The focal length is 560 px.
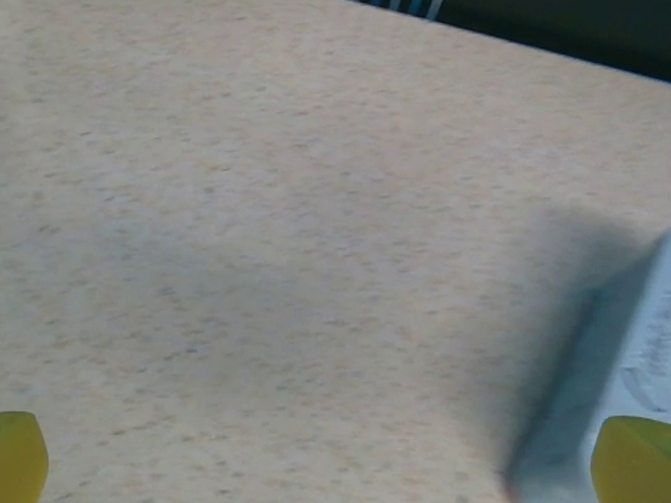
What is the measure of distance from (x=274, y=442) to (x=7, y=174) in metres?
0.230

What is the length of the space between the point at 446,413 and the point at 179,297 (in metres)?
0.164

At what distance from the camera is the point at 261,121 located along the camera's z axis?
40.2 cm

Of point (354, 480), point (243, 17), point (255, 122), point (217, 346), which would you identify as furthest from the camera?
point (243, 17)

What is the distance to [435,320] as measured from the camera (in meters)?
0.346

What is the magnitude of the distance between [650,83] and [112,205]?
0.494 metres

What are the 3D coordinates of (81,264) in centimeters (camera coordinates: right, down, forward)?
(-14.7, 0.7, 31.4)

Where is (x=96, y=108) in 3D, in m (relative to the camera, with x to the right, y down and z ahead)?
(-0.165, -0.099, 0.376)

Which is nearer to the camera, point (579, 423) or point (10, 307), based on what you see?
point (579, 423)

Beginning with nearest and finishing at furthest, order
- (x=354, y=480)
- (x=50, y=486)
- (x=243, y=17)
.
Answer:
(x=50, y=486) → (x=354, y=480) → (x=243, y=17)

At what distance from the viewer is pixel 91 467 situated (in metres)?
0.261

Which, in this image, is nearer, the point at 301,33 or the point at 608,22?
the point at 301,33

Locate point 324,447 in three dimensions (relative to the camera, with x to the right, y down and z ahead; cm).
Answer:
(-0.6, 10.2, 29.1)

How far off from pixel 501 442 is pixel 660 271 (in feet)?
0.409

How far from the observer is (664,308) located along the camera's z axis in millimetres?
289

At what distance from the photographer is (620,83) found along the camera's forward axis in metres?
0.523

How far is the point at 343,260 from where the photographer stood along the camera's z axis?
35.4cm

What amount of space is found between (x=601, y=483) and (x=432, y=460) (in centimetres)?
21.8

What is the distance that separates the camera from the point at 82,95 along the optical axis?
1.245 feet

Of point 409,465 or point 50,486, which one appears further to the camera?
point 409,465

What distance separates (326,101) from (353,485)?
27.4 centimetres

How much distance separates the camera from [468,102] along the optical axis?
462mm

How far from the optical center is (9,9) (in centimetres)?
40.9
